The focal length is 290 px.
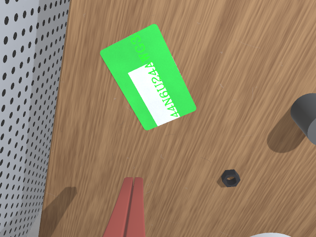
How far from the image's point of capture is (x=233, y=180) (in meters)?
0.300

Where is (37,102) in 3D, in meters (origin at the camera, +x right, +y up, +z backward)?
(-0.268, 0.036, -0.642)

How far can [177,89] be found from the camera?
256 mm

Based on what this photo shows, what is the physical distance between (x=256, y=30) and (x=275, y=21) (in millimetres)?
16

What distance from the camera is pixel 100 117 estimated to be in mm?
274

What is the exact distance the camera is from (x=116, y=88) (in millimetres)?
259

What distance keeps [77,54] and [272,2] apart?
0.162 m

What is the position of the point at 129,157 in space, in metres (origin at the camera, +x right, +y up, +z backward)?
(-0.029, -0.040, -0.294)

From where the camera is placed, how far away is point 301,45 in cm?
23.5

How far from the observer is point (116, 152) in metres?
0.292

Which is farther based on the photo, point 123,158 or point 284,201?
point 284,201

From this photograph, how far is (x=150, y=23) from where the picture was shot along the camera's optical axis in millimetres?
232

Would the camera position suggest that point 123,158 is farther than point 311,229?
No

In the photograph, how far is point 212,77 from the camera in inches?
9.89

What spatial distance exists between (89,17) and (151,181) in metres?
0.174

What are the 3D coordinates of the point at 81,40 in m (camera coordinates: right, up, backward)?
(-0.063, 0.065, -0.240)

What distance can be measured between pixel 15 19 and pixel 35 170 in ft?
1.528

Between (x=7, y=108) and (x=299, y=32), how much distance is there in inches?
18.10

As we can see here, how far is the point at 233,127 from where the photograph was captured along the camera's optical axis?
274 millimetres

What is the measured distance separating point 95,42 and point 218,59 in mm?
104
